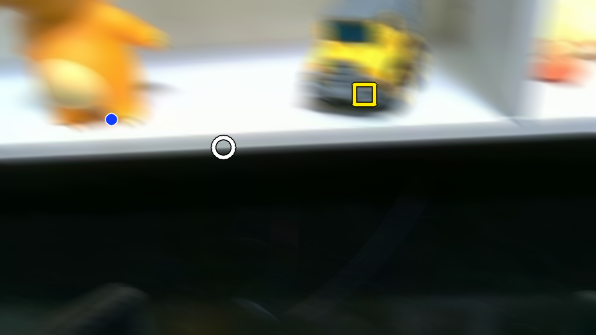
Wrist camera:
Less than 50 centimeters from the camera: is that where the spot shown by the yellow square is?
Yes
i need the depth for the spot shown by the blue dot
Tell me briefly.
That's 34.2 centimeters.
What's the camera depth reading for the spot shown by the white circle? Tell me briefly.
Roughly 30.8 centimeters.
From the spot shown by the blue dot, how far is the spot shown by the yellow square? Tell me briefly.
My estimate is 18.8 centimeters.
